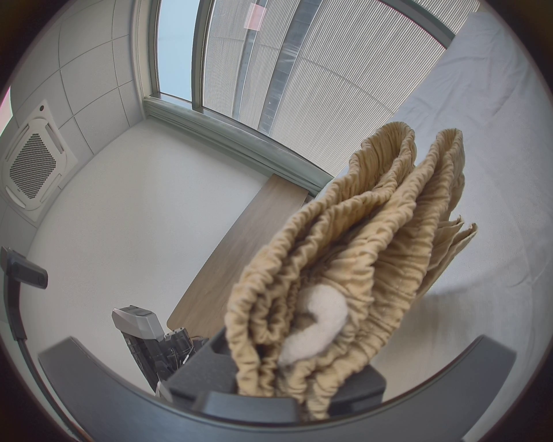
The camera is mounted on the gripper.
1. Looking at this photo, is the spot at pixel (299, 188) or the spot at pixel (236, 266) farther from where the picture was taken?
spot at pixel (299, 188)
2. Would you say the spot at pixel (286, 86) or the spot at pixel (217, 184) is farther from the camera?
spot at pixel (217, 184)
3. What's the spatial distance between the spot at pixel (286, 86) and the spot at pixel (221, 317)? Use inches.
64.9
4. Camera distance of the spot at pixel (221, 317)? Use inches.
31.1
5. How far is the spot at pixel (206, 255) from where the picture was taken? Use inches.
38.2
